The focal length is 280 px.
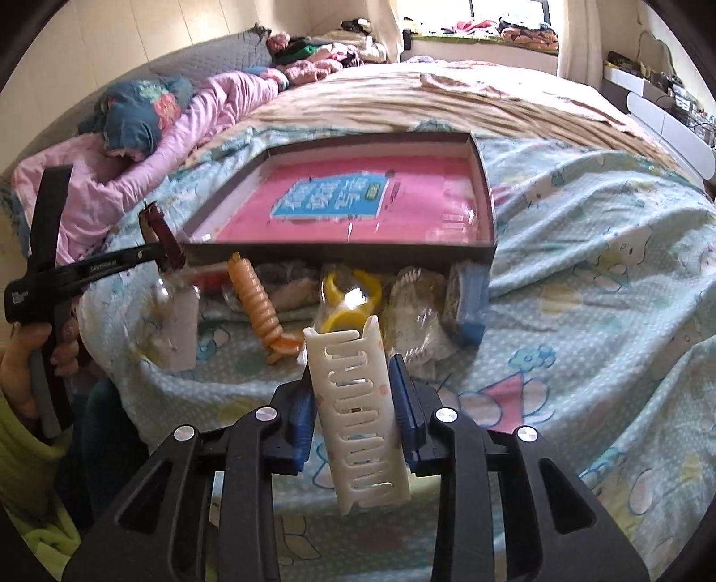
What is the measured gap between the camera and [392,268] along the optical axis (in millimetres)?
184

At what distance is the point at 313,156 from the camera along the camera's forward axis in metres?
0.366

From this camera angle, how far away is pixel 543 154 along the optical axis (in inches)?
10.89

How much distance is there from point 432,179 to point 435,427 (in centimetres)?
27.3

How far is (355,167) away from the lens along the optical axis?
1.085ft

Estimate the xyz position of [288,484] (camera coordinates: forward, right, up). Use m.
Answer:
(0.121, -0.036, -0.103)

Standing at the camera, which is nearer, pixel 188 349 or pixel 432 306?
pixel 432 306

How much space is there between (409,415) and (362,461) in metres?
0.026

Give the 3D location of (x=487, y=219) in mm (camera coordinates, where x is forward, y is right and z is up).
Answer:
(187, 101, 57)

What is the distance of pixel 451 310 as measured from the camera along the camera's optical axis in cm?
14.6

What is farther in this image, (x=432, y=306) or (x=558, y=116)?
(x=558, y=116)

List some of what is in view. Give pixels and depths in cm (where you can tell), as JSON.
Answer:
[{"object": "yellow plastic ring", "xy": [354, 300]}, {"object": "cream plastic slotted hair clip", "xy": [354, 417], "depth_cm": 8.9}, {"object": "orange spiral hair tie", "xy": [257, 305]}]

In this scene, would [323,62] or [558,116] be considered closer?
[558,116]

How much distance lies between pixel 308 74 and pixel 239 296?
1582 millimetres

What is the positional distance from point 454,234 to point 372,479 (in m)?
0.194

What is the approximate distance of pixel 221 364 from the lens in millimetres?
179

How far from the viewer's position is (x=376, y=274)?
0.188 metres

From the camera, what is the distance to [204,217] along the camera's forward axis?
0.286 metres
